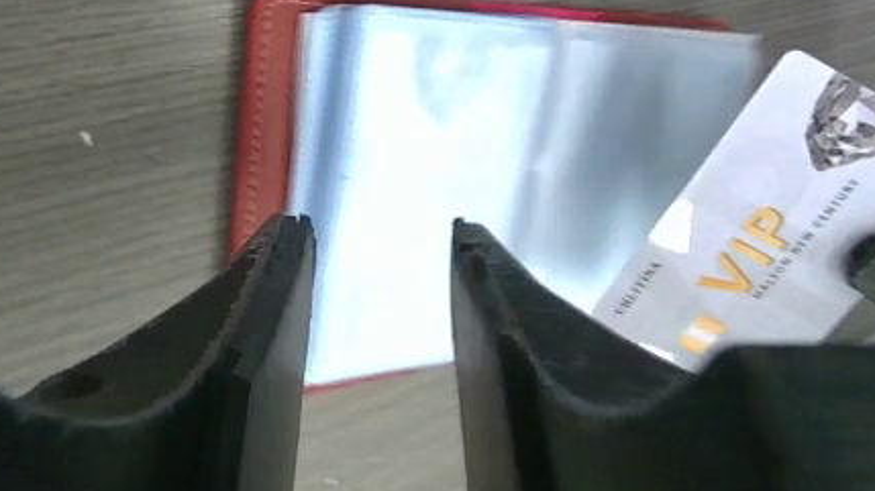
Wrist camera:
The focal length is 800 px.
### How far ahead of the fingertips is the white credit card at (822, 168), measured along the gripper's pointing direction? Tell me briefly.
Approx. 32 mm.

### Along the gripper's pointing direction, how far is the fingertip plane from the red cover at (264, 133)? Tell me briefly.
Roughly 35 mm.

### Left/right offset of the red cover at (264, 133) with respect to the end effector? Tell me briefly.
Around 26 mm to the left.

